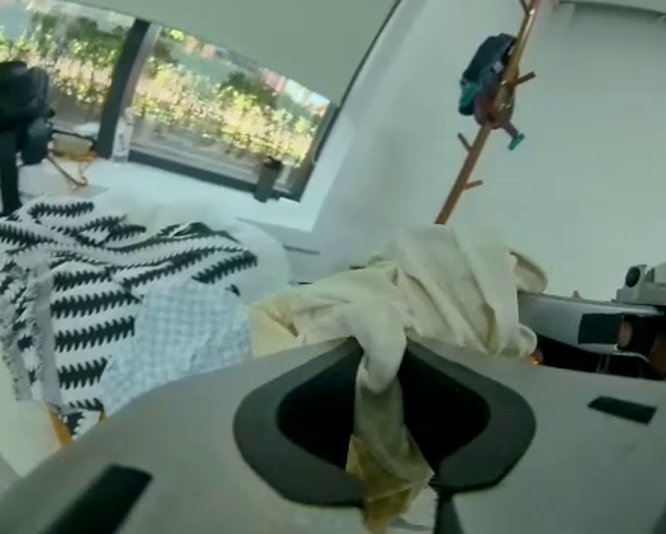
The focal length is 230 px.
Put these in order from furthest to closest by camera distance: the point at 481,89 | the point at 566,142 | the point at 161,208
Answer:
the point at 566,142
the point at 161,208
the point at 481,89

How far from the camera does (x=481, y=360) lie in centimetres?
7.6

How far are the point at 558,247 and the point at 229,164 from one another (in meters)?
1.767

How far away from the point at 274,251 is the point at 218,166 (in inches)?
23.29

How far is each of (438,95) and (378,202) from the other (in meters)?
0.589

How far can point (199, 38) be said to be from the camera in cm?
51.8

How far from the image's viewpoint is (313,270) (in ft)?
3.698

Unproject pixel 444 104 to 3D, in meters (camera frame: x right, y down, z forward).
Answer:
(0.510, -0.758, 0.813)

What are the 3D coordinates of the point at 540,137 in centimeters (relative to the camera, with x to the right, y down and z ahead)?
(124.7, -74.6, 88.5)

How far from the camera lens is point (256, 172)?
104.8 cm

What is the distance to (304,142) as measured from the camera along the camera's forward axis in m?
1.023

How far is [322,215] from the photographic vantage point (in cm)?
95.5

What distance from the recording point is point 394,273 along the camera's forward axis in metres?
0.119

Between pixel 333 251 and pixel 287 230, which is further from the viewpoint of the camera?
pixel 333 251

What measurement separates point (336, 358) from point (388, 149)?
979 mm

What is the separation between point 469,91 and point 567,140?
111.3cm

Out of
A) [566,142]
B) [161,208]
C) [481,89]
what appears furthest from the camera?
[566,142]

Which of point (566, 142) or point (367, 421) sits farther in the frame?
point (566, 142)

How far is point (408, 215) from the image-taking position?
1.159 metres

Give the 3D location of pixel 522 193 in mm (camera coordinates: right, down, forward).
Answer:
(1127, -406, 1027)

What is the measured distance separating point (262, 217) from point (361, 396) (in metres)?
0.895

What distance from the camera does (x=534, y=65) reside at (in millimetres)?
784
